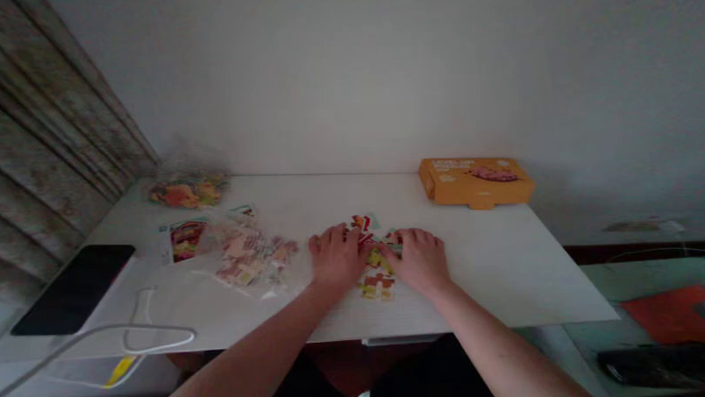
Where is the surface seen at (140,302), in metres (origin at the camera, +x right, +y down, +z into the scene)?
(-0.299, 0.196, 0.397)

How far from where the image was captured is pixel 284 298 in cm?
40.4

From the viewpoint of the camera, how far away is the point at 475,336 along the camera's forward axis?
1.118 ft

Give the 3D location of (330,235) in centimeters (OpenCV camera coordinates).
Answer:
(-3.8, 8.9, 49.1)

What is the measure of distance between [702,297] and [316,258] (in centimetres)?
79.4

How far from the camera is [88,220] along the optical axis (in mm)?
529

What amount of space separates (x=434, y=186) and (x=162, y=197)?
579mm

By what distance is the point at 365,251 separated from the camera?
49.4 cm

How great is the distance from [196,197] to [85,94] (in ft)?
0.907

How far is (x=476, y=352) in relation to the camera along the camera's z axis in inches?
13.16

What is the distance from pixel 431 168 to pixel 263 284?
0.455m

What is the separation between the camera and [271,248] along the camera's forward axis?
1.618 feet

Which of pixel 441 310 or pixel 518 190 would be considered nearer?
pixel 441 310

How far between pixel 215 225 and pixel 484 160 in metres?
0.633

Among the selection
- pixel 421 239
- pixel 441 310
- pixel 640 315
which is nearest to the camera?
pixel 441 310

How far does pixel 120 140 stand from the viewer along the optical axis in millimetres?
542

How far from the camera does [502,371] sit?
309 millimetres

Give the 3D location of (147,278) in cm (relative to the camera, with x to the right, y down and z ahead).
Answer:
(-32.2, 16.9, 44.1)

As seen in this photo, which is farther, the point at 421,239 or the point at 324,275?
the point at 421,239

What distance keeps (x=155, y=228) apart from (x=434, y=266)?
531mm

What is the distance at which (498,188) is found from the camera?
59.4cm

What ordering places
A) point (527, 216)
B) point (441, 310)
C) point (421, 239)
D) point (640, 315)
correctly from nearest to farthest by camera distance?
point (441, 310)
point (421, 239)
point (527, 216)
point (640, 315)
